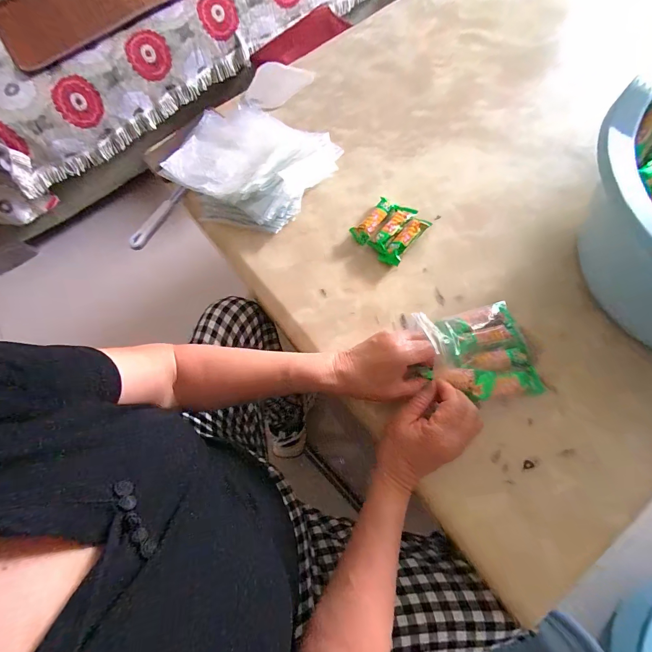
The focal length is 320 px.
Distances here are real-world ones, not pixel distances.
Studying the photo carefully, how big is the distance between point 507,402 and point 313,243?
0.337 meters

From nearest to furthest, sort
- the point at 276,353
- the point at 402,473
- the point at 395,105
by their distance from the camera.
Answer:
the point at 402,473 → the point at 276,353 → the point at 395,105

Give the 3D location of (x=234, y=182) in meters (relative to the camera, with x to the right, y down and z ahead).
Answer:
(-0.136, -0.214, 0.494)

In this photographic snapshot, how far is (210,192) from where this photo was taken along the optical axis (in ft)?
1.619

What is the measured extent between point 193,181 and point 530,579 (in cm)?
65.8

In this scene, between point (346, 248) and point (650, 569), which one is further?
point (650, 569)

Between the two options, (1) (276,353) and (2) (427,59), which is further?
(2) (427,59)

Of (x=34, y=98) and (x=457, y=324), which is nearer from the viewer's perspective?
(x=457, y=324)

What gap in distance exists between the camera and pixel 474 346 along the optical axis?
379 millimetres

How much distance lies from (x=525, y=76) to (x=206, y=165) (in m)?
0.600

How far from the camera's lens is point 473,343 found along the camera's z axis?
0.381 m

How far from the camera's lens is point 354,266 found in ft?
1.578

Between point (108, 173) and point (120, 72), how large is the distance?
277 mm

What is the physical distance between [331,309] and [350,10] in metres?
1.284

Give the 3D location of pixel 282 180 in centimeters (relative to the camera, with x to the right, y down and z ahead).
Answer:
(-6.3, -20.8, 47.5)

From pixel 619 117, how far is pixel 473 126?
0.294 metres

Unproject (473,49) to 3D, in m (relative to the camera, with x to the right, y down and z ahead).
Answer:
(0.286, -0.534, 0.647)

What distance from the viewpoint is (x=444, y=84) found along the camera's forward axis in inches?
24.09

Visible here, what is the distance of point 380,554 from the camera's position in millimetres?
298

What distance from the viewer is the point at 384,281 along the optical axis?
463 mm

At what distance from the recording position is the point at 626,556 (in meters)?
0.728

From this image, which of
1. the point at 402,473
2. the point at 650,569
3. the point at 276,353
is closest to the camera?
the point at 402,473

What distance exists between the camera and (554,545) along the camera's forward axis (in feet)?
1.081
